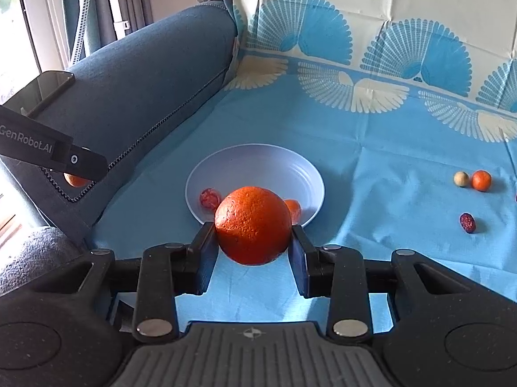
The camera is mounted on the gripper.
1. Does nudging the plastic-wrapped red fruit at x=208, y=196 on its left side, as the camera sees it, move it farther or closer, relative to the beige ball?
closer
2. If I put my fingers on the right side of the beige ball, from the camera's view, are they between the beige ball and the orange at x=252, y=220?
no
